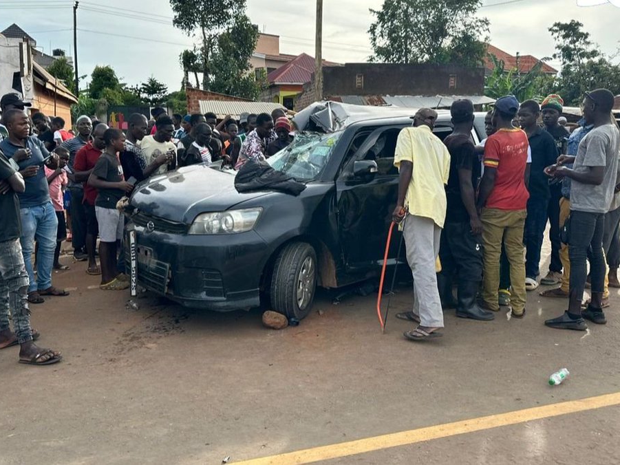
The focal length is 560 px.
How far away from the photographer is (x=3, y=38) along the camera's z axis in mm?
16806

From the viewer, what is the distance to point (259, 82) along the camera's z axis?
4052cm

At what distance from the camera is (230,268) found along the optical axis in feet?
15.1

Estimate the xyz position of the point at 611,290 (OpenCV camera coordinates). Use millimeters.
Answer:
(3311, 640, 6280)

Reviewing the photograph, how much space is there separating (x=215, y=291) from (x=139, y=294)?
151 cm

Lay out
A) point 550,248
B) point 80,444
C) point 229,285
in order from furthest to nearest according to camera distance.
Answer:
1. point 550,248
2. point 229,285
3. point 80,444

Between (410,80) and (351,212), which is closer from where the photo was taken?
(351,212)

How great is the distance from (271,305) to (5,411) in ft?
7.36

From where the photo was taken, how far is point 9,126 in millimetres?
4699

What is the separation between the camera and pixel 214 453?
9.93 ft

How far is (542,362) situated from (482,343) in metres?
0.52

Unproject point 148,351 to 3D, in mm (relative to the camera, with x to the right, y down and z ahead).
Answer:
(-1299, 962, 4420)

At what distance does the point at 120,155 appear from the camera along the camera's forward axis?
6.46 m

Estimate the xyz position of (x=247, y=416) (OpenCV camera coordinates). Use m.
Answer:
(-0.39, 1.14, 3.44)

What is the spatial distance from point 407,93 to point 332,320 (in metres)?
26.4

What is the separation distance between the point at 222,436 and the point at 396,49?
38066mm

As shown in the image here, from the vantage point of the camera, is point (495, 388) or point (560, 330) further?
point (560, 330)

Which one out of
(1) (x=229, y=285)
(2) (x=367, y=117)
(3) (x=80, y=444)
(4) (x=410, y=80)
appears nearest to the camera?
(3) (x=80, y=444)

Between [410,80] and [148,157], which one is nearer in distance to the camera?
[148,157]

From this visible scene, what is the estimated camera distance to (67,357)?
429 centimetres

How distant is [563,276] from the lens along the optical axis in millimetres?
6131

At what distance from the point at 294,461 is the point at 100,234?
12.9ft

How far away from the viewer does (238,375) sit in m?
4.02
